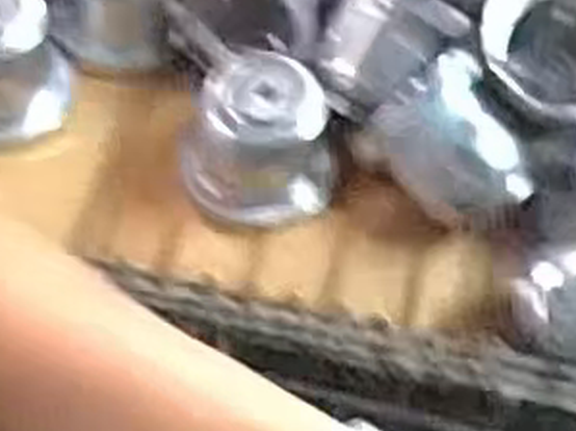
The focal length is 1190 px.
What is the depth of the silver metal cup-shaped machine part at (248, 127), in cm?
68.4
